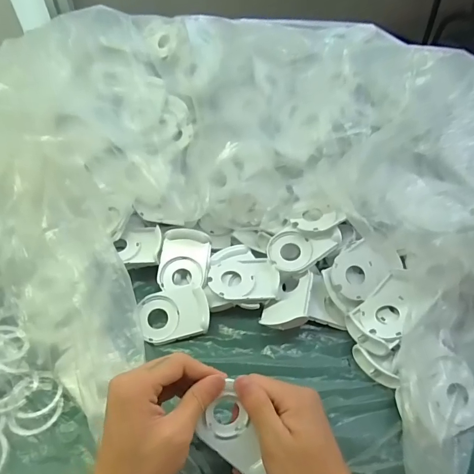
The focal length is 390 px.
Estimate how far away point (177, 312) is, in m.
0.42
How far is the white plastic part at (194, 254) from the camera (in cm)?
45.6
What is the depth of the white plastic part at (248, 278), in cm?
44.2
